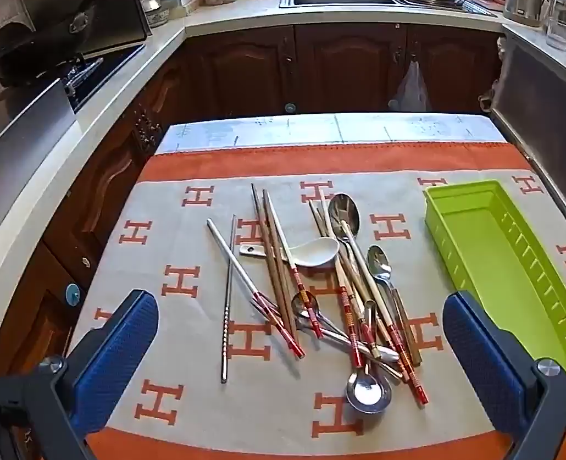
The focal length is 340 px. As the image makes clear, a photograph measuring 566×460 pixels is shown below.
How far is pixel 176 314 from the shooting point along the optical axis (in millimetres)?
359

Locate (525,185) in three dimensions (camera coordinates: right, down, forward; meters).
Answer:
(0.384, -0.062, 0.433)

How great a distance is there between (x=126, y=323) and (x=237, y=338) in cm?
25.6

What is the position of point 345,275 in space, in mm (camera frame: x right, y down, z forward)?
(68, 50, 363)

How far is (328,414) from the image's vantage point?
0.900 feet

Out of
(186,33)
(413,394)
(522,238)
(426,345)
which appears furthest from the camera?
(186,33)

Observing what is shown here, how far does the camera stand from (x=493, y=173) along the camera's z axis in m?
0.458

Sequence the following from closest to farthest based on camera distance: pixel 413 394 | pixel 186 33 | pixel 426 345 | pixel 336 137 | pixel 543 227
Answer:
pixel 413 394, pixel 426 345, pixel 543 227, pixel 336 137, pixel 186 33

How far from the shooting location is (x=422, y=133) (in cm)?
55.0

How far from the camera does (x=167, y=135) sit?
623 millimetres

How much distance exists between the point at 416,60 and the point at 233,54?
59.9cm

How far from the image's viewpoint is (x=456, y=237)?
0.387 metres

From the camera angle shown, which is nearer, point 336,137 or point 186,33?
point 336,137

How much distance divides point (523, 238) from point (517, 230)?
0.015 meters

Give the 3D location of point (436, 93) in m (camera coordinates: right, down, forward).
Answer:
(0.535, -0.470, 1.027)

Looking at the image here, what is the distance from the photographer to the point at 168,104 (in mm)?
853

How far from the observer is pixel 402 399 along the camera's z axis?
0.273 m

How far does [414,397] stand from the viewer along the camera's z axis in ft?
0.892

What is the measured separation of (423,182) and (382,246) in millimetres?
140

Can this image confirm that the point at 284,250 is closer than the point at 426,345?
No

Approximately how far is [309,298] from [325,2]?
1.083 meters

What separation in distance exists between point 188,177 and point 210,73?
0.656 metres

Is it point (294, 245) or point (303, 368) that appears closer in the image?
point (303, 368)
